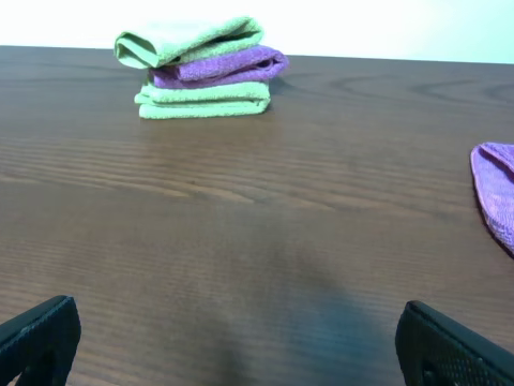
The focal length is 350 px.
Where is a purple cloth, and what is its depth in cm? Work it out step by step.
Pixel: (252, 64)
Opposite edges: (155, 84), (286, 58)
Size in pixels = √((286 − 155)² + (84 − 58)²) = 134 px
Actual size ≈ 16.2 cm
Distance from the camera = focal length × actual size ÷ size in pixels = 350 × 16.2 ÷ 134 = 42.3 cm
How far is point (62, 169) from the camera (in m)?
0.36
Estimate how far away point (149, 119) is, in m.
0.43
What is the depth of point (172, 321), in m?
0.24
